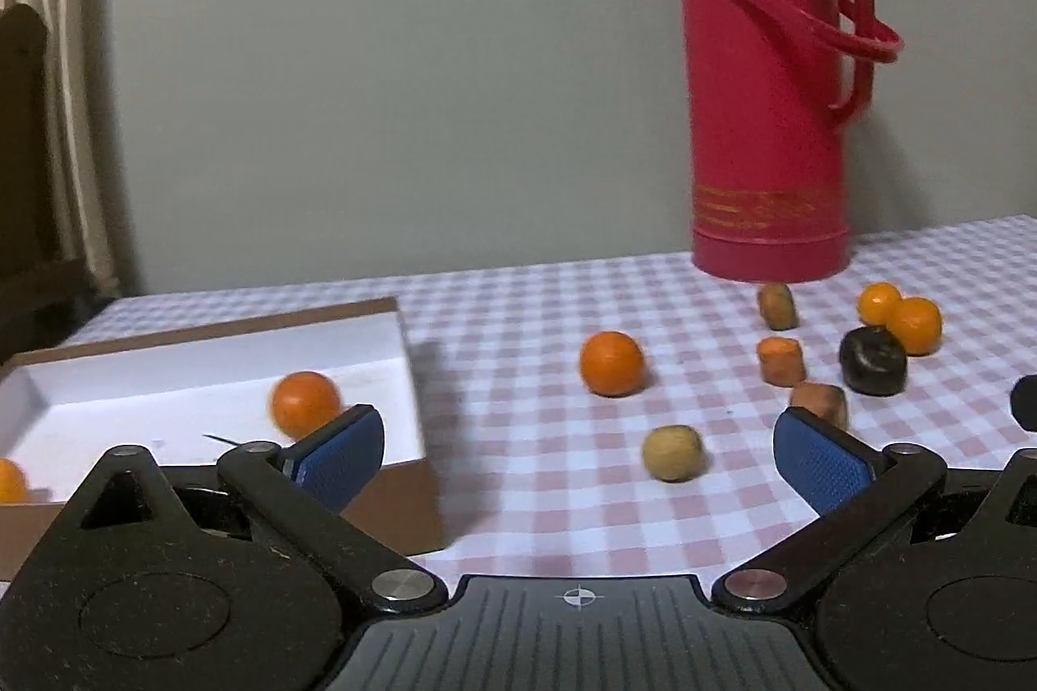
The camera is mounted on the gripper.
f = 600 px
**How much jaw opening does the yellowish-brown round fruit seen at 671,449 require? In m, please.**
Approximately 0.028m.

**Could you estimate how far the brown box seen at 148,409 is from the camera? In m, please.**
Approximately 0.329m.

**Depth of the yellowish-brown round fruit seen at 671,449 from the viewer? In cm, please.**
Approximately 25.4cm.

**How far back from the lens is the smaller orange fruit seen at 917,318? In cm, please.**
Approximately 33.7cm.

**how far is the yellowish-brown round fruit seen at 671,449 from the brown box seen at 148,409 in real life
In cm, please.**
Approximately 34.8cm.

